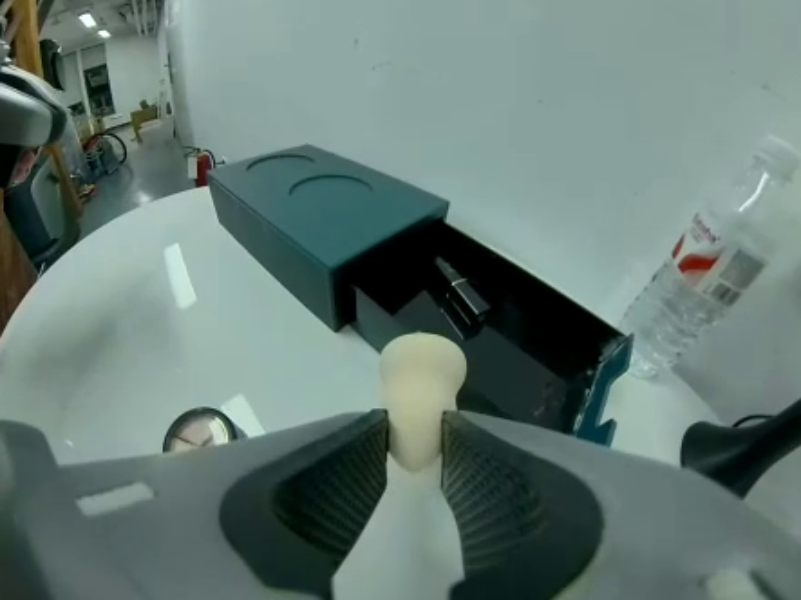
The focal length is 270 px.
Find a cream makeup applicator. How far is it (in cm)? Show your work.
Location: (422, 373)
Edge pixels: (382, 402), (456, 402)
Span in the image = 456 - 382 = 74 px
Physical span ≈ 3.3 cm
Distance from the camera = focal length · physical span / span in the image = 270 · 3.3 / 74 = 12.0 cm
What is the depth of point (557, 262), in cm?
29.0
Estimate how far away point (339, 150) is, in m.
0.492
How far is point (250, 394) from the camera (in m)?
0.165
